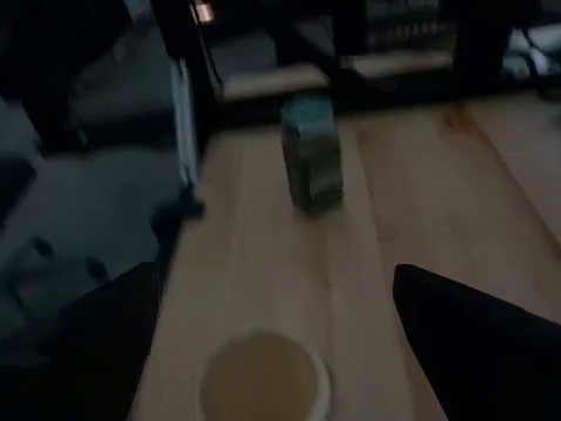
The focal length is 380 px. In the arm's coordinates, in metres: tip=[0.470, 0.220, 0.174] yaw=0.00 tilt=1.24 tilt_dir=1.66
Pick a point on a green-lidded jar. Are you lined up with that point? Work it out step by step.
Green-lidded jar: at (310, 135)
Going straight down, the gripper lands at: (316, 387)
Offset right in the picture: about 0.023 m
Offset up in the picture: about 0.216 m
Picture right, in the arm's axes = (cos(yaw), sin(yaw)) = (cos(0.00), sin(0.00)) = (1.000, 0.000)
Picture up, in the arm's axes = (-sin(yaw), cos(yaw)) = (0.000, 1.000)
Move = offset right * picture right + offset up * picture up = 0.023 * (1.000, 0.000) + 0.216 * (0.000, 1.000) = (0.023, 0.216) m
Goal = tip + move = (0.470, 0.220) + (0.023, 0.216) = (0.493, 0.436) m
Length of the move = sqrt(0.023^2 + 0.216^2) = 0.217 m
Lined up (within 0.02 m)? 0.217 >= 0.02, so no
